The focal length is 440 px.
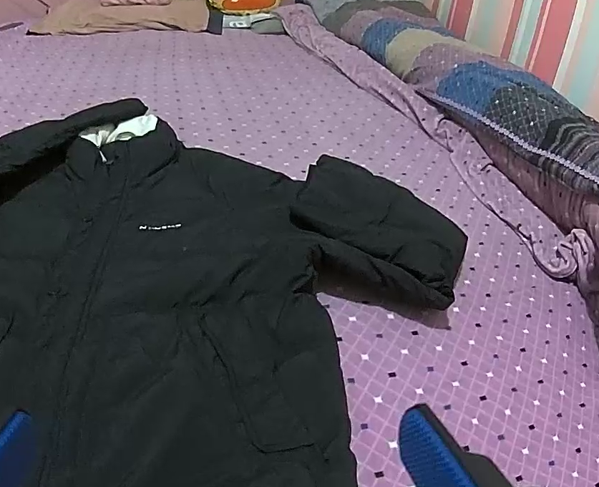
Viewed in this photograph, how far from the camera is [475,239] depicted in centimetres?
68.2

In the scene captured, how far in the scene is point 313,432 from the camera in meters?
0.322

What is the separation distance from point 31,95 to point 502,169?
1.080 m

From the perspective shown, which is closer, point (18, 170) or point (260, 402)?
point (260, 402)

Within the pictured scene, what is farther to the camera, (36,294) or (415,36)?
(415,36)

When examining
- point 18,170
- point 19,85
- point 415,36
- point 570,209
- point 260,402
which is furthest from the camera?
point 415,36

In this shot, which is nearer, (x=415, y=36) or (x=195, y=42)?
(x=415, y=36)

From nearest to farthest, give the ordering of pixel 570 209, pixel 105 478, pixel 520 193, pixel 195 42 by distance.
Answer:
pixel 105 478 → pixel 570 209 → pixel 520 193 → pixel 195 42

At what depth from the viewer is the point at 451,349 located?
48.9 centimetres

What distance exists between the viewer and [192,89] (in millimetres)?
995

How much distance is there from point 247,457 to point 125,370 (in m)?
0.117

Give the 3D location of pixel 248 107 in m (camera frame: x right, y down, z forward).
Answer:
(-0.105, -0.302, 0.947)

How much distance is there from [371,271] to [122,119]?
1.650ft

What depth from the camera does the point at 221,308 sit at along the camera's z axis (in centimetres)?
40.3

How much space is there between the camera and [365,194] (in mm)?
555

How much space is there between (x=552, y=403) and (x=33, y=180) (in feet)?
2.498

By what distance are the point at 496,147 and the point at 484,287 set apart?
39.4cm

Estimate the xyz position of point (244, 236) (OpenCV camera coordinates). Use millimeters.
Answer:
(-62, -8, 496)

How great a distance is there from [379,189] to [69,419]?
1.470 feet

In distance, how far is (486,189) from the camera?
31.96 inches

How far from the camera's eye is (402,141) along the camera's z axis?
93.3cm

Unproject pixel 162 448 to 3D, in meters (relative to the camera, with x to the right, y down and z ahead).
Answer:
(-0.093, 0.144, 0.275)

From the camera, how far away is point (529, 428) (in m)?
0.417
